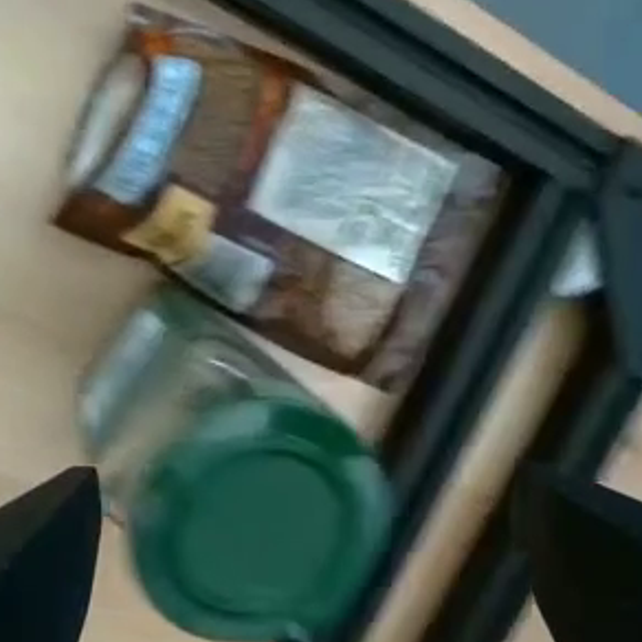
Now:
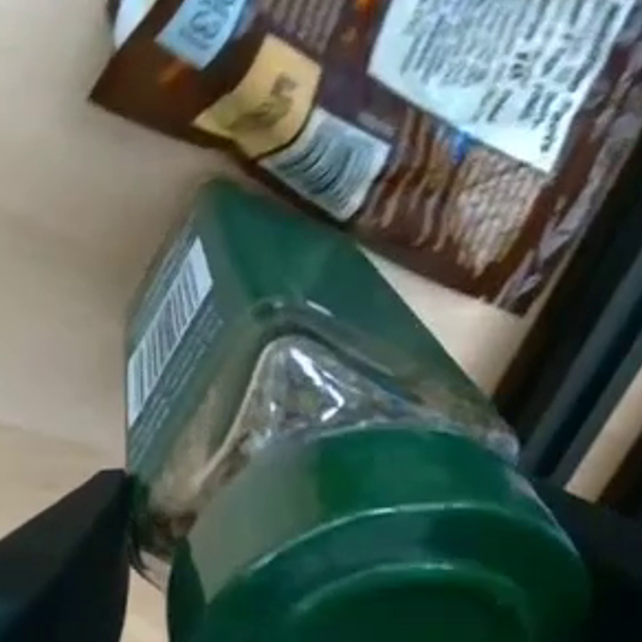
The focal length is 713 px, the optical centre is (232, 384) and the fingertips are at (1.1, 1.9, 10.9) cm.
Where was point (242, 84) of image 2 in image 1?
[154, 215]
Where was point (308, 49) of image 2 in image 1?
[204, 193]
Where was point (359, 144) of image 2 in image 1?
[245, 257]
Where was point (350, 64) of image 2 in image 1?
[236, 203]
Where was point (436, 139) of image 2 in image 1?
[307, 256]
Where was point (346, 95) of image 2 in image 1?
[233, 224]
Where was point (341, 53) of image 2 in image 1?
[230, 196]
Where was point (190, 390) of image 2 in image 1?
[138, 385]
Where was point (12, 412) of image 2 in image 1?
out of view
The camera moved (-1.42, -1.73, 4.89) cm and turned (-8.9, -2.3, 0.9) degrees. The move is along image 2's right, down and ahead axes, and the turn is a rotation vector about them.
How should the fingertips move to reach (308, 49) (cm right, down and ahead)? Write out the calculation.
Match in image 1: (204, 193)
Lens distortion: small
Without the rotation = (204, 193) rotated by (8.9, 2.3, -0.9) degrees = (228, 69)
Parallax in x = 228 - 308 = -80 px
Pixels from centre = 228 - 232 = -4 px
Depth = (focal length * move right - pixels from centre * move ahead) / parallax = (713 * (-1.42) - (-4) * 4.89) / (-80) = (-1012.46 - (-19.56)) / (-80) = -992.9 / (-80) = 12.4 cm
Right of the camera = (x - centre x) * depth / focal length = (308 - 232) * 12.4 / 713 = 1.3 cm
Down from the camera = (y - centre y) * depth / focal length = (49 - 384) * 12.4 / 713 = -5.8 cm
From the fingertips = (right, down, depth) - fingertips = (1.3, -5.8, 12.4) - (1.1, 1.9, 10.9) = (0.2, -7.7, 1.5) cm
Between the fingers? no
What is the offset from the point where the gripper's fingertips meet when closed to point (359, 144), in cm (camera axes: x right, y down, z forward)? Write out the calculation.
Match in image 1: (245, 257)
Lens distortion: small
Without the rotation = (245, 257) rotated by (8.9, 2.3, -0.9) degrees = (272, 138)
Parallax in x = 272 - 359 = -87 px
Pixels from centre = 272 - 232 = 40 px
Depth = (focal length * move right - pixels from centre * move ahead) / parallax = (713 * (-1.42) - 40 * 4.89) / (-87) = (-1012.46 - 195.6) / (-87) = -1208.06 / (-87) = 13.9 cm
Right of the camera = (x - centre x) * depth / focal length = (359 - 232) * 13.9 / 713 = 2.5 cm
Down from the camera = (y - centre y) * depth / focal length = (144 - 384) * 13.9 / 713 = -4.7 cm
From the fingertips = (right, down, depth) - fingertips = (2.5, -4.7, 13.9) - (1.1, 1.9, 10.9) = (1.4, -6.6, 3.0) cm
Between the fingers? no
